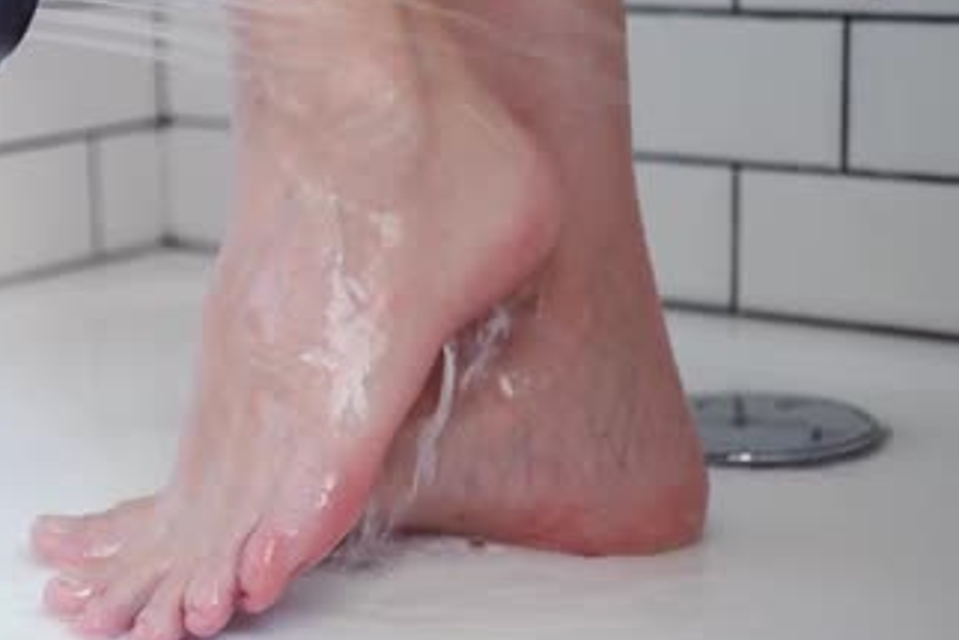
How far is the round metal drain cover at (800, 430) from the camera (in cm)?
165.3
